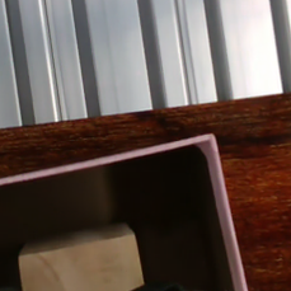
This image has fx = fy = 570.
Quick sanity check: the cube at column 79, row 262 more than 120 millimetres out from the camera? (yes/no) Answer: Yes.
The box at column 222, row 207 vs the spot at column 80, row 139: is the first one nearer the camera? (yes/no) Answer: Yes.
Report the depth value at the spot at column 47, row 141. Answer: 343 millimetres.
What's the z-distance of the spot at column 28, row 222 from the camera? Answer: 337 millimetres.
